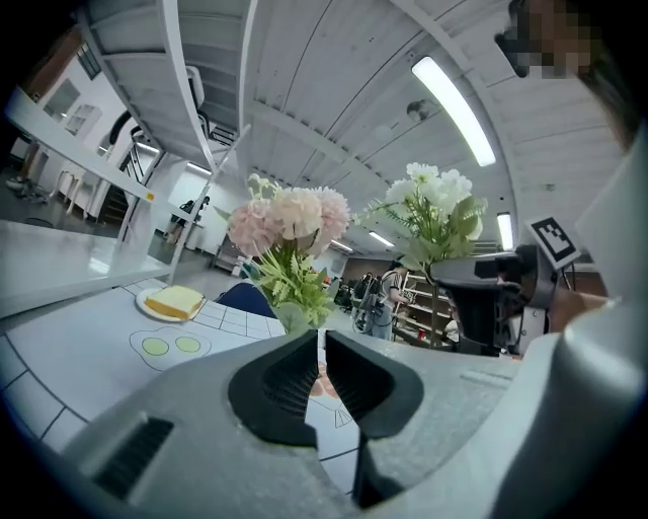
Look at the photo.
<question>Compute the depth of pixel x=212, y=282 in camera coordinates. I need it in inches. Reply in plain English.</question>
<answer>Looking through the camera, pixel x=212, y=282 is about 123.5 inches away.</answer>
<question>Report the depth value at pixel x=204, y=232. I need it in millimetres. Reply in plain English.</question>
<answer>The distance between the lens and pixel x=204, y=232 is 3487 millimetres.</answer>
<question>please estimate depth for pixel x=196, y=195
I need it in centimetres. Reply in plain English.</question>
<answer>In camera coordinates, pixel x=196, y=195 has a depth of 315.2 centimetres.</answer>
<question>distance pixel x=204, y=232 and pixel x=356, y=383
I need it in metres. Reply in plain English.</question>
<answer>Pixel x=204, y=232 and pixel x=356, y=383 sit about 4.762 metres from each other.</answer>
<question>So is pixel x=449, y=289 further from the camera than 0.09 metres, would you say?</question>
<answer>Yes.</answer>
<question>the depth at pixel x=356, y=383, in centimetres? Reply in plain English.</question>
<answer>The distance between the lens and pixel x=356, y=383 is 7.3 centimetres.</answer>
